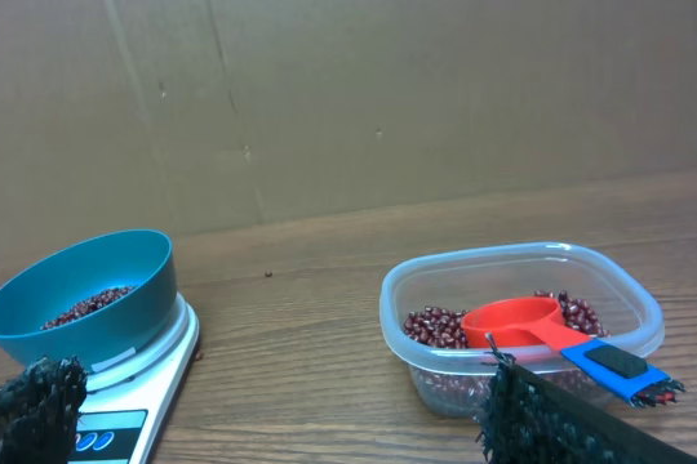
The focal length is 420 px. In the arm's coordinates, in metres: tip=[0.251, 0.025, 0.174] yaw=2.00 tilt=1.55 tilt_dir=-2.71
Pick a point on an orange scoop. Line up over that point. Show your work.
Orange scoop: pixel (523, 321)
Where the gripper would land: below the image
Offset right in the image ≈ 0.129 m
Offset up in the image ≈ 0.152 m
Image right, in the arm's axes = (cos(yaw), sin(yaw)) = (cos(2.00), sin(2.00)) = (-0.416, 0.909)
Image up, in the arm's axes = (-sin(yaw), cos(yaw)) = (-0.909, -0.416)
Move = offset right × image right + offset up × image up = 0.129 × (-0.416, 0.909) + 0.152 × (-0.909, -0.416) = (-0.192, 0.054) m
New position = tip + move = (0.251, 0.025) + (-0.192, 0.054) = (0.059, 0.079) m
Distance to move = √((-0.192)² + 0.054²) = 0.199 m
Lined up before moving (within 0.02 m)? 0.199 ≥ 0.02, so no
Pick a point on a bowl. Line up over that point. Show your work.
Bowl: pixel (121, 258)
Where the gripper would land: below the image
Offset right in the image ≈ -0.212 m
Offset up in the image ≈ 0.321 m
Image right, in the arm's axes = (cos(yaw), sin(yaw)) = (cos(2.00), sin(2.00)) = (-0.416, 0.909)
Image up, in the arm's axes = (-sin(yaw), cos(yaw)) = (-0.909, -0.416)
Move = offset right × image right + offset up × image up = -0.212 × (-0.416, 0.909) + 0.321 × (-0.909, -0.416) = (-0.204, -0.326) m
New position = tip + move = (0.251, 0.025) + (-0.204, -0.326) = (0.047, -0.301) m
Distance to move = √((-0.204)² + (-0.326)²) = 0.385 m
Lined up before moving (within 0.02 m)? 0.385 ≥ 0.02, so no
